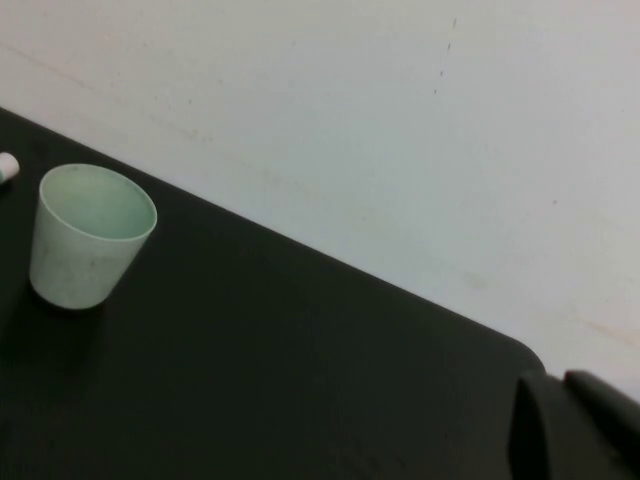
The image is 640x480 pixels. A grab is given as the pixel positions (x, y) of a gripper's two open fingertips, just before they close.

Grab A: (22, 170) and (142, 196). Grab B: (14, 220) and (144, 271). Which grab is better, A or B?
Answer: B

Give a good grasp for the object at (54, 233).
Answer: [[23, 208], [150, 251]]

